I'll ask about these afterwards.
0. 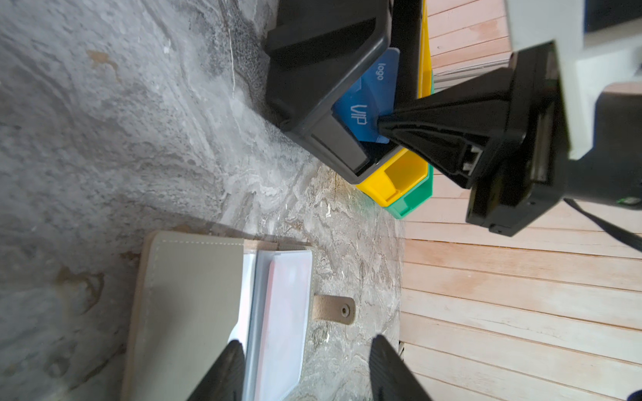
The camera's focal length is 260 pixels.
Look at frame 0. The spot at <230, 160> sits 0.14 m from the camera.
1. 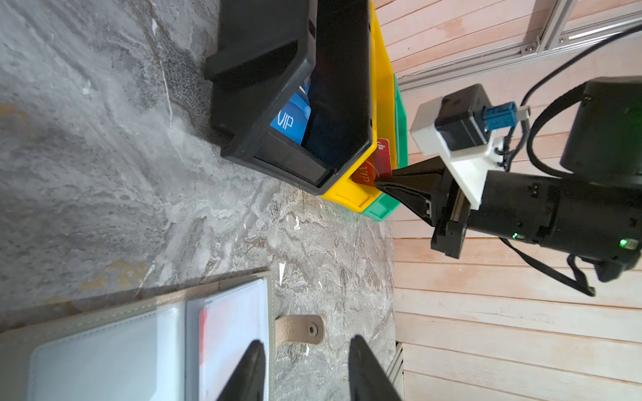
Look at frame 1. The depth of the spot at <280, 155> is 0.17 m.
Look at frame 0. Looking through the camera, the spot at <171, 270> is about 0.10 m away.
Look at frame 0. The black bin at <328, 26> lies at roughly 0.14 m from the camera.
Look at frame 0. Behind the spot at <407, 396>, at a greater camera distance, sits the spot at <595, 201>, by 0.09 m.
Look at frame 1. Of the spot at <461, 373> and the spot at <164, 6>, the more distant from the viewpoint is the spot at <461, 373>.
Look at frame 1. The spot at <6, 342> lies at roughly 0.08 m from the camera.
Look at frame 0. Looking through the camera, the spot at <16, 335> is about 0.07 m away.
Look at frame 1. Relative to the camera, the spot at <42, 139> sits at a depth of 0.09 m.
